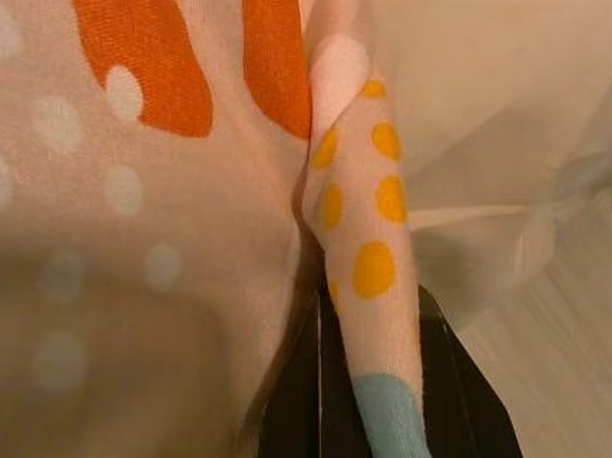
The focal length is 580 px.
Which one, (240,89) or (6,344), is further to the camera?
(240,89)

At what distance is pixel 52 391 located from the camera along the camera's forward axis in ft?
0.22

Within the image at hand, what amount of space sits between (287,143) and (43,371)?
0.159 ft

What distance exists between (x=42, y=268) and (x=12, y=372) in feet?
0.04

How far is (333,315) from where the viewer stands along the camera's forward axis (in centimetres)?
7.7

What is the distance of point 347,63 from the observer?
3.82 inches

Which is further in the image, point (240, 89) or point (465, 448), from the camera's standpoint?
point (240, 89)

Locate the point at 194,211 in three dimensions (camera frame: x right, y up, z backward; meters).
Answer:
(-0.015, 0.002, -0.078)

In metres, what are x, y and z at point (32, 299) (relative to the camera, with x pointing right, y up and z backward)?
(-0.030, -0.008, -0.066)

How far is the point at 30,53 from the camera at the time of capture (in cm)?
6.4

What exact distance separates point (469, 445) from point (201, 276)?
0.132ft

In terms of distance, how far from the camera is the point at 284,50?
0.305ft

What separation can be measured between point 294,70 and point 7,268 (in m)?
0.05

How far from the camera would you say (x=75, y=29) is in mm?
66

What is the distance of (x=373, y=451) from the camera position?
6.4 centimetres

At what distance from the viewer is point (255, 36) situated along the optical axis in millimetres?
89

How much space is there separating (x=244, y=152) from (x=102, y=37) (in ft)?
0.09

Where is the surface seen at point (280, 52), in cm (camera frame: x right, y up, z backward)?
(-0.4, 2.8, -9.2)

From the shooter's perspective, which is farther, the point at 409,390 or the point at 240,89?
the point at 240,89

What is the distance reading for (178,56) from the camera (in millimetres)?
77
